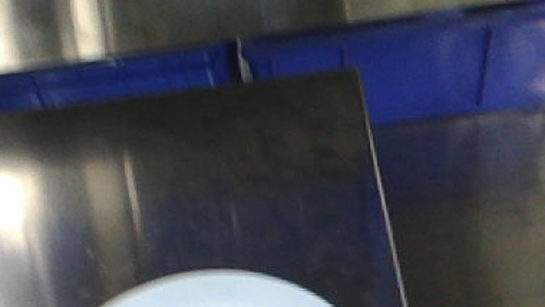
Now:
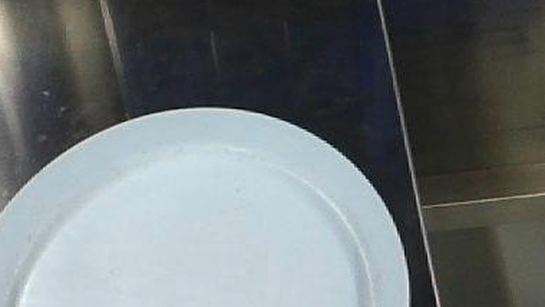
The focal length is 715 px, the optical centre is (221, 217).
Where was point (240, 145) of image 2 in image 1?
[258, 306]
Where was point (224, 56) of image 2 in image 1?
[245, 227]
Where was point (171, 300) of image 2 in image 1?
out of view
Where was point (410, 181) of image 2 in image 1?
out of view
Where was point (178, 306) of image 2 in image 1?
out of view
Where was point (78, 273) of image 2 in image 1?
out of view
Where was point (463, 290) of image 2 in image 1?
out of view
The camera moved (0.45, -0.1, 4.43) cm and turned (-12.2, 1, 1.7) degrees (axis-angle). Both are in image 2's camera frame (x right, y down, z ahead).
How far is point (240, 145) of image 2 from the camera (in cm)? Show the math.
Same point in image 1: (258, 306)
Lens distortion: small
With the camera's turn undone = (258, 306) rotated by (12.2, -1, -1.7) degrees = (246, 152)
Shift in y = 152 - 145 = 7 px, too small to triangulate
Depth by eye ≈ 32.8 cm
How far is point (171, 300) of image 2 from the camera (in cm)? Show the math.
Same point in image 1: out of view, so can't triangulate
Depth by eye ≈ 30.0 cm
